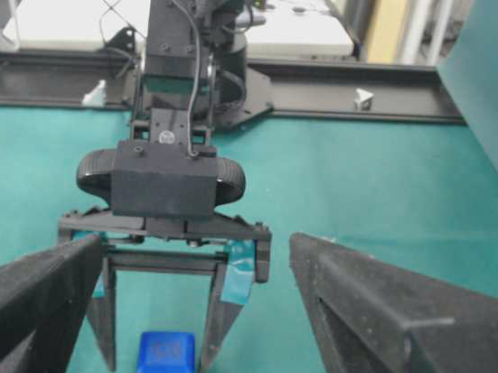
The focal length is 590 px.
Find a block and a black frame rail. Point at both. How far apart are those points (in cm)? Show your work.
Block: at (166, 367), depth ≈ 40.0 cm
Black frame rail: at (326, 86), depth ≈ 82.0 cm
Difference in the image plane ≈ 35.1 cm
Depth difference = 82.0 - 40.0 = 42.0 cm
Distance = √(difference in the image plane² + depth difference²) = √(35.1² + 42.0²) = 54.7 cm
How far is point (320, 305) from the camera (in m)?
0.14
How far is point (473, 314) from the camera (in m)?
0.09
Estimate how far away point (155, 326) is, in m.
0.48
